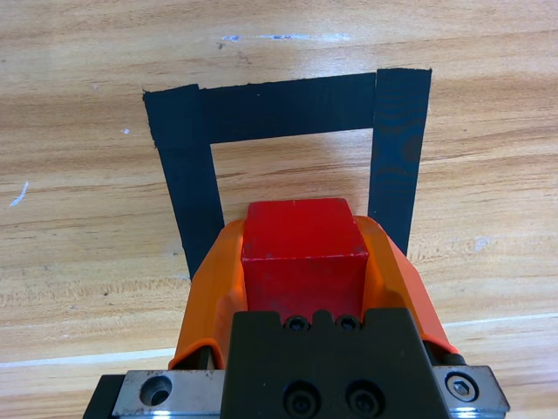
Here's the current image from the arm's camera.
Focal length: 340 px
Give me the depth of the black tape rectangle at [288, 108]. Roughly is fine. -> about 5in
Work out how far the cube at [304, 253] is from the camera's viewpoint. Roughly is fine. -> about 4in
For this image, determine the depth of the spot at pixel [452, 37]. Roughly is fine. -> about 5in
